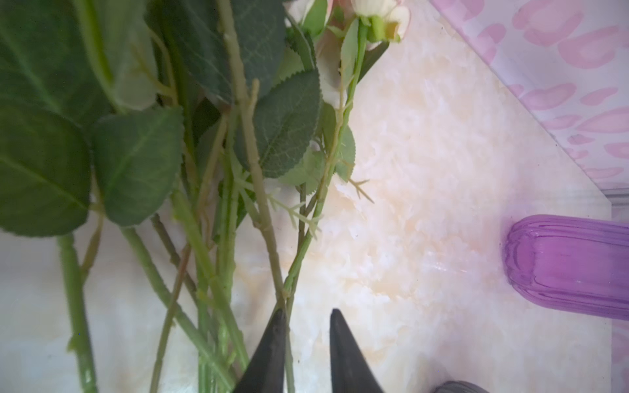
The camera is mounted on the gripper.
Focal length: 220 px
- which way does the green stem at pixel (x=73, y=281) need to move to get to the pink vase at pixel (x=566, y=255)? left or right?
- Right.
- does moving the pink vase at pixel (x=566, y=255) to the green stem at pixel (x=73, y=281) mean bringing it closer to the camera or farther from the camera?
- Closer.
